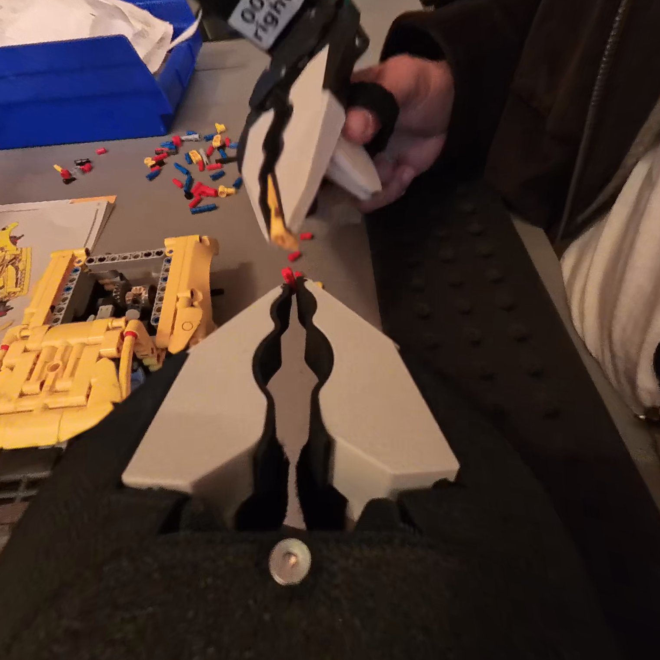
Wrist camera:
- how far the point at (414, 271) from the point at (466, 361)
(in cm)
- 7.2 centimetres or so.
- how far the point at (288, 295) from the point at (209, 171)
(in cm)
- 29.4 centimetres or so.
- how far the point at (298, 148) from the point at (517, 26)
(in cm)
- 20.9 centimetres or so.
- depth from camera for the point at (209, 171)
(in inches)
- It's 13.7 inches away.
